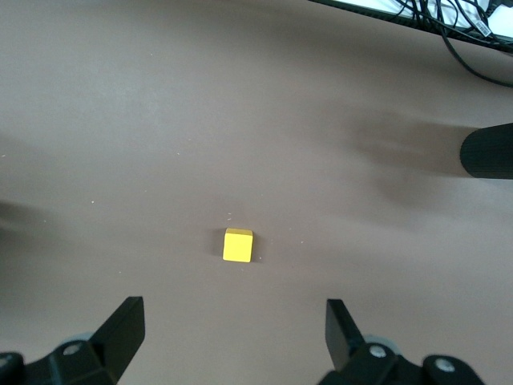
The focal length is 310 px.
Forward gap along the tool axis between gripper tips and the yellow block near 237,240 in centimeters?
38.4
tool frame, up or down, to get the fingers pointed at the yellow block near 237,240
down
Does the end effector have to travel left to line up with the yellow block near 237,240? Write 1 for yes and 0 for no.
1
